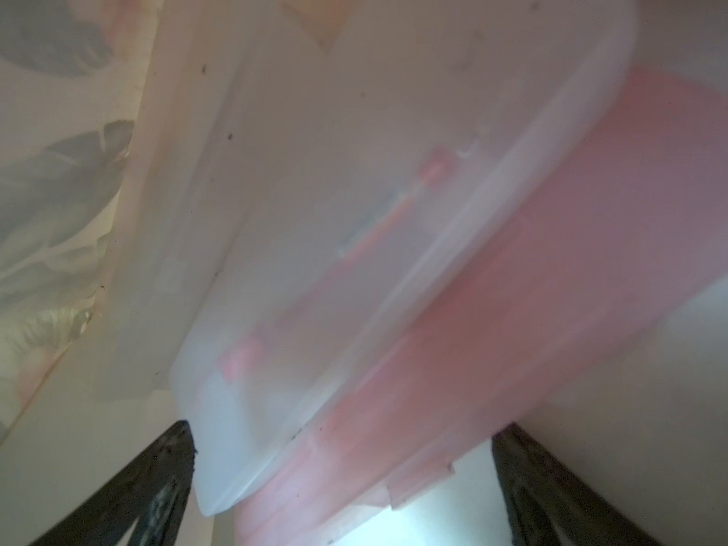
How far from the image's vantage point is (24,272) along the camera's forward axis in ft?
0.578

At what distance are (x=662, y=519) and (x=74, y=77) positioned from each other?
26.8 centimetres

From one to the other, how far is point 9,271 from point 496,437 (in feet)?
0.897

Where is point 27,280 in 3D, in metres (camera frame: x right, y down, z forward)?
(-0.219, 0.005, 0.180)

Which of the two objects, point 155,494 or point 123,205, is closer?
point 155,494

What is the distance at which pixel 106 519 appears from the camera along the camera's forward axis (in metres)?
0.059

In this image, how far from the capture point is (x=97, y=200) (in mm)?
175

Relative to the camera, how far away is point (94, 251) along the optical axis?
197 mm

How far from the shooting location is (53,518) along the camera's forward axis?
19.0cm

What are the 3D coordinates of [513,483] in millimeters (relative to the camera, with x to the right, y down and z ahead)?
(41, 55, 90)

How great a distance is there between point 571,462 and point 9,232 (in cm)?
28.1

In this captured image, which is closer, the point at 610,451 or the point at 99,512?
the point at 99,512

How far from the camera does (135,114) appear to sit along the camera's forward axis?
0.158m

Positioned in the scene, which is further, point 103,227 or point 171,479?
point 103,227

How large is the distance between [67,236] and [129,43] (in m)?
0.120

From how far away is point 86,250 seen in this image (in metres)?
0.194

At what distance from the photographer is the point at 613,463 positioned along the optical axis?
95mm
